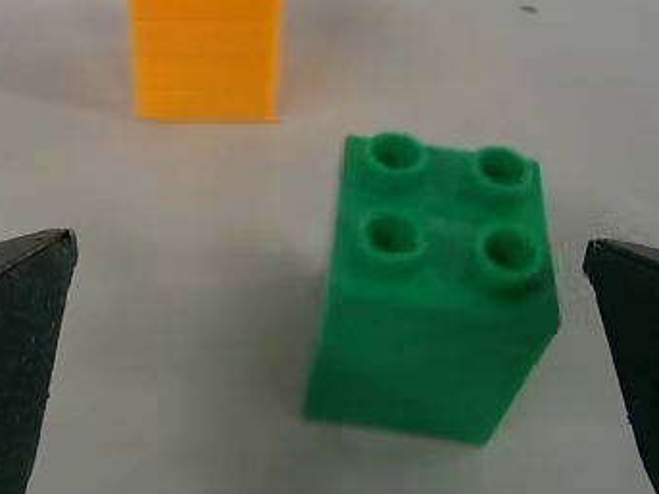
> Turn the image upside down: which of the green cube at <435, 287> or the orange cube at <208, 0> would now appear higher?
The green cube.
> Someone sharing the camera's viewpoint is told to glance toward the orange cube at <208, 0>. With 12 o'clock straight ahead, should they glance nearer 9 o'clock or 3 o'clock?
9 o'clock.
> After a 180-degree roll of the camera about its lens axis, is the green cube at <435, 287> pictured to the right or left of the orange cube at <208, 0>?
Left.
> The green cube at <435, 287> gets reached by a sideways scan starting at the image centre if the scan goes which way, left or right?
Right.
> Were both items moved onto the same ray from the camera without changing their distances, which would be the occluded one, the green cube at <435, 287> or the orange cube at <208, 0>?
The orange cube.
